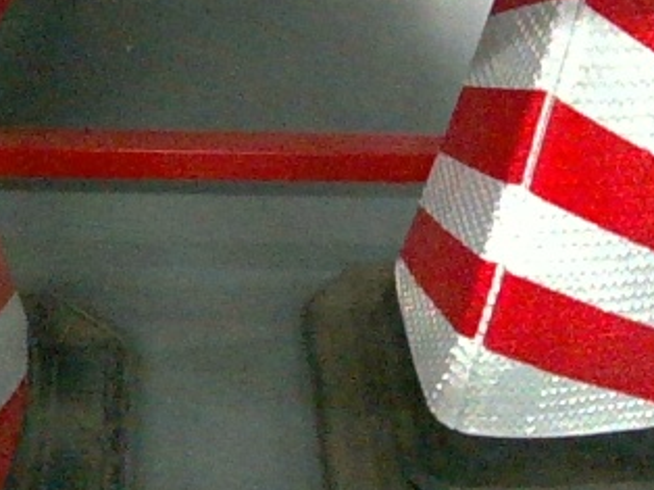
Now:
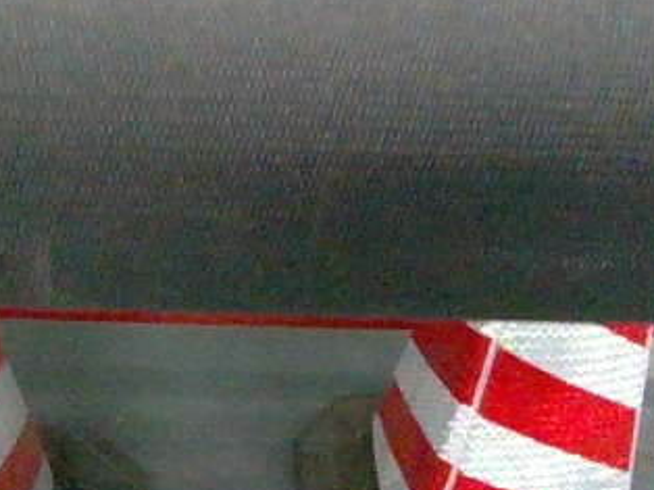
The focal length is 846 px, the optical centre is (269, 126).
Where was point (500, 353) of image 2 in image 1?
[557, 107]
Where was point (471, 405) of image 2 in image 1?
[521, 182]
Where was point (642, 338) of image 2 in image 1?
out of view
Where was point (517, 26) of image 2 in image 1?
out of view
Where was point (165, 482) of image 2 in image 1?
[158, 347]
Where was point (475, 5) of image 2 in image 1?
out of view
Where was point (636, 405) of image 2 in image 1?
out of view
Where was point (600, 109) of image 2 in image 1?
out of view
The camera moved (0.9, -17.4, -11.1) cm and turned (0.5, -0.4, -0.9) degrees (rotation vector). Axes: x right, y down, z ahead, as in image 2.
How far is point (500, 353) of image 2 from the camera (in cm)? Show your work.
Same point in image 1: (557, 107)
Lens distortion: small
Corrected for the turn = (557, 107) rotated by (-0.5, 0.4, 0.9) degrees = (564, 119)
Disparity in y = 119 - 353 = -234 px
Pixels from centre = 119 - 126 = -7 px
Depth = (focal length · move down - pixels from centre · move ahead) / disparity = (846 · (-17.4) - (-7) · (-11.1)) / (-234) = (-14720.4 - 77.7) / (-234) = -14798.1 / (-234) = 63.2 cm
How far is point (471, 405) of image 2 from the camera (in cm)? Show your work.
Same point in image 1: (521, 182)
Lens distortion: small
Corrected for the turn = (521, 182) rotated by (-0.5, 0.4, 0.9) degrees = (527, 194)
Disparity in y = 194 - 405 = -211 px
Pixels from centre = 194 - 126 = 68 px
Depth = (focal length · move down - pixels from centre · move ahead) / disparity = (846 · (-17.4) - 68 · (-11.1)) / (-211) = (-14720.4 - (-754.8)) / (-211) = -13965.6 / (-211) = 66.2 cm
